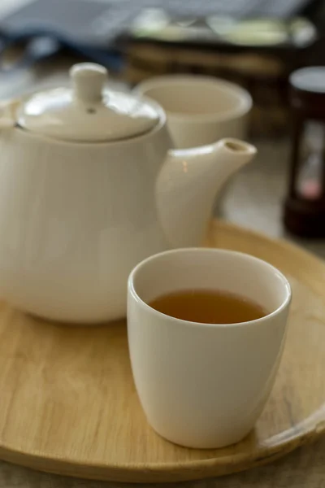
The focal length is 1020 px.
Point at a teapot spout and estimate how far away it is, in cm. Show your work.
Position in the image: (196, 187)
Edges: (165, 234), (227, 138)
Apparent size = sqrt((227 - 165)^2 + (234 - 138)^2) = 114 px
Actual size ≈ 6.3 cm
Depth = focal length * actual size / apparent size = 1020 * 6.3 / 114 = 56.4 cm
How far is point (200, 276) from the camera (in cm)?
51.7
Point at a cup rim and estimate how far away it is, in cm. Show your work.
Position in the image: (202, 324)
Edges: (127, 281), (292, 294)
Apparent size = sqrt((292 - 127)^2 + (294 - 281)^2) = 166 px
Actual size ≈ 7.6 cm
Depth = focal length * actual size / apparent size = 1020 * 7.6 / 166 = 46.7 cm
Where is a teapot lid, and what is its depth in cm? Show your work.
Position in the image: (87, 110)
Edges: (19, 108), (158, 113)
Apparent size = sqrt((158 - 19)^2 + (113 - 108)^2) = 139 px
Actual size ≈ 7.5 cm
Depth = focal length * actual size / apparent size = 1020 * 7.5 / 139 = 55.0 cm
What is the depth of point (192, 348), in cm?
45.2
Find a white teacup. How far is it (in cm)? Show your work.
Position in the image: (205, 355)
Edges: (199, 446), (212, 250)
Apparent size = sqrt((212 - 199)^2 + (446 - 250)^2) = 196 px
Actual size ≈ 9.1 cm
Depth = focal length * actual size / apparent size = 1020 * 9.1 / 196 = 47.4 cm
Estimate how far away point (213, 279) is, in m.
0.516
